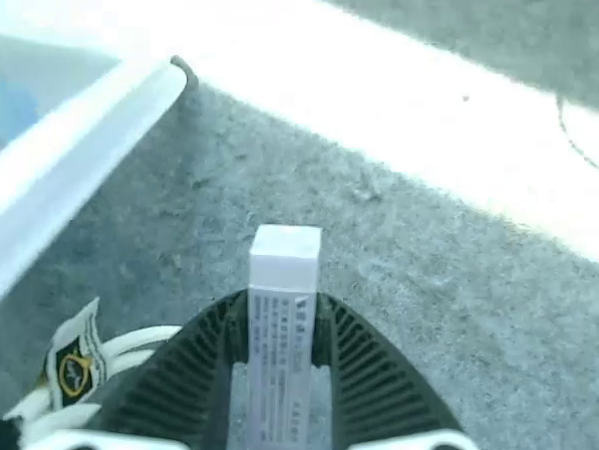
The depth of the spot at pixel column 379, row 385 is 9.2 cm.
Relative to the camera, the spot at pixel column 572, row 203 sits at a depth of 20.7 cm.
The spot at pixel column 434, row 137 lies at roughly 21.1 cm from the camera.
